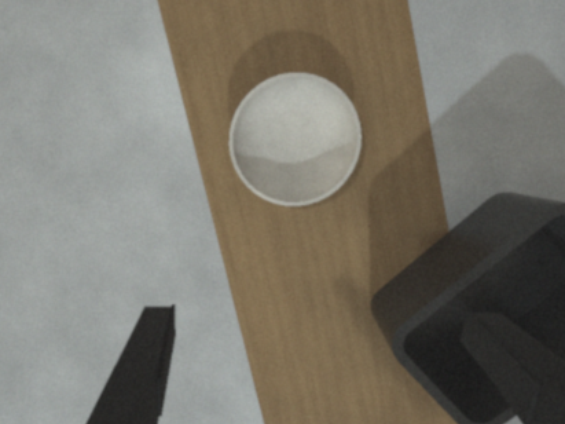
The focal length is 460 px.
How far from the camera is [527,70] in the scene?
40.8 centimetres

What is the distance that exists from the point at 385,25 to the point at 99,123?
0.854ft

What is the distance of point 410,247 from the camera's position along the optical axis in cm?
42.5

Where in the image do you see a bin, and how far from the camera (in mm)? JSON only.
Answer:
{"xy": [529, 287], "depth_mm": 427}

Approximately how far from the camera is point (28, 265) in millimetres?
427

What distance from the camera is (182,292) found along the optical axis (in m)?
0.43

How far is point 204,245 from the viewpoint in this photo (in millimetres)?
425

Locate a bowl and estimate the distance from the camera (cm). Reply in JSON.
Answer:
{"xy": [294, 139], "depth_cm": 40.8}

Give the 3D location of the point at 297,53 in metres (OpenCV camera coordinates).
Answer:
(0.011, -0.134, 0.403)

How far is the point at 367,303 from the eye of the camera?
1.416 feet

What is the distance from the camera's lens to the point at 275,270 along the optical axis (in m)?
0.43

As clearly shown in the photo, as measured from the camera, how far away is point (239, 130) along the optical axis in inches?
15.49

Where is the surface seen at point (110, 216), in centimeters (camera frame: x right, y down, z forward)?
(-16.3, 0.5, 42.2)
